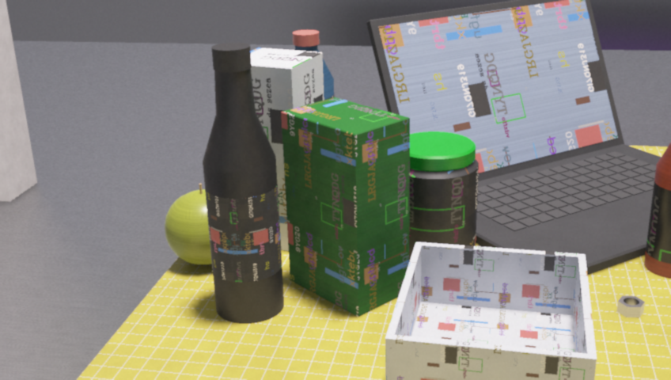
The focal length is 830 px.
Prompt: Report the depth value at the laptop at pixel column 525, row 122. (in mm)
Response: 1000 mm

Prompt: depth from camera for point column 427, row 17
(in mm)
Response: 954 mm

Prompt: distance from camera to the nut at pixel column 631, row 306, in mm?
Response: 691 mm

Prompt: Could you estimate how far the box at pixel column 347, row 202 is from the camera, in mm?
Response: 675 mm

